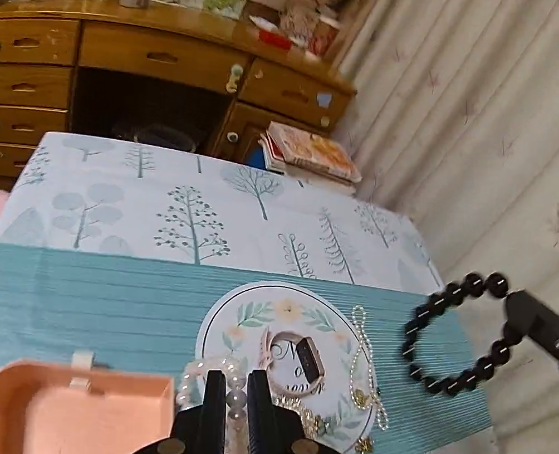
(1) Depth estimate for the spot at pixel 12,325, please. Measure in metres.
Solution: 0.214 metres
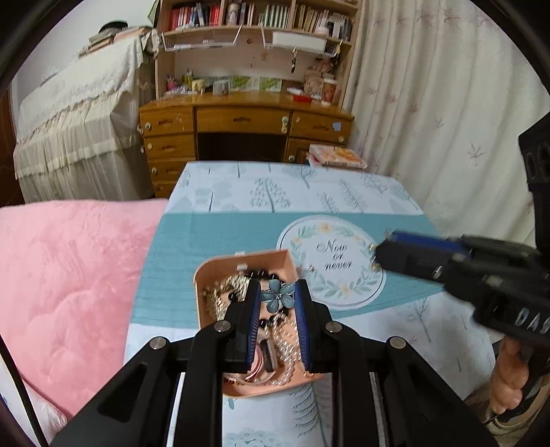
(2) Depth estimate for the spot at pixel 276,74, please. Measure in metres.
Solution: 1.193 metres
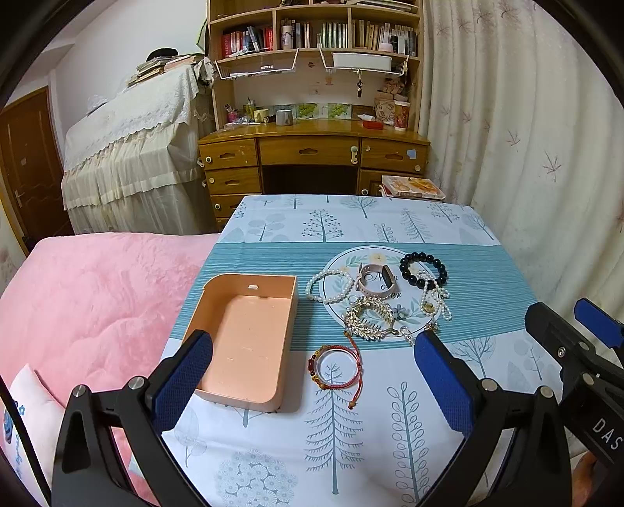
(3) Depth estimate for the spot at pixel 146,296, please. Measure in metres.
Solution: 0.527 metres
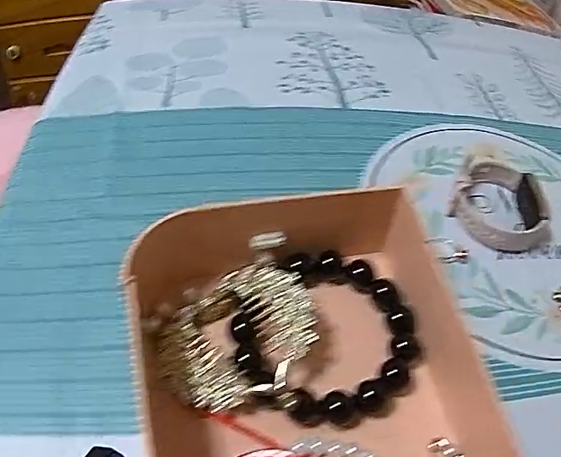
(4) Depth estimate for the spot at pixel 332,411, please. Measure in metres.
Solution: 0.202 metres
